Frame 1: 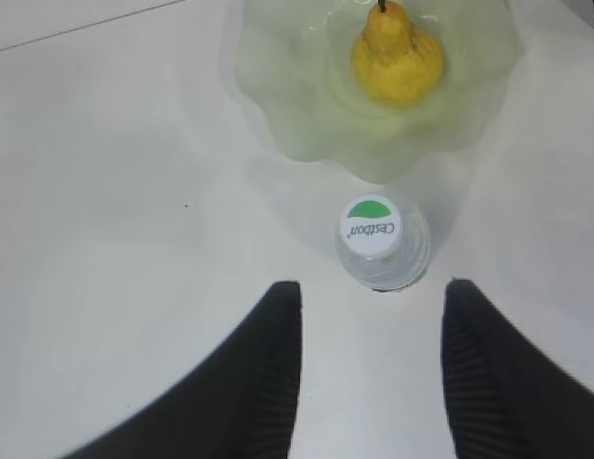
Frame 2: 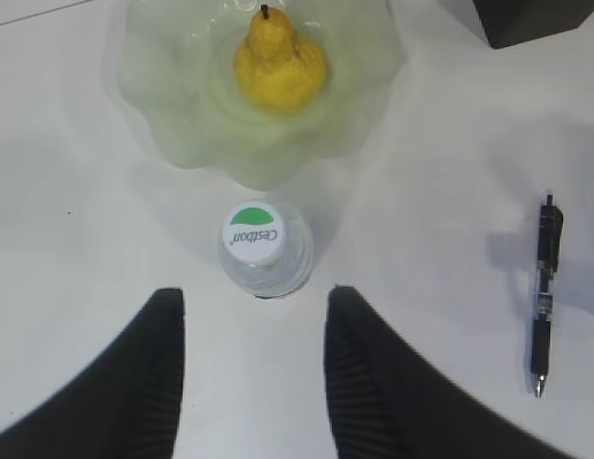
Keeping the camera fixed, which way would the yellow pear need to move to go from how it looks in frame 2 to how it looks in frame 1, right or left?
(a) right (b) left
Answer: (a) right
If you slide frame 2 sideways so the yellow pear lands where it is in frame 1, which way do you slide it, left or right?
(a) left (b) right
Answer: (b) right
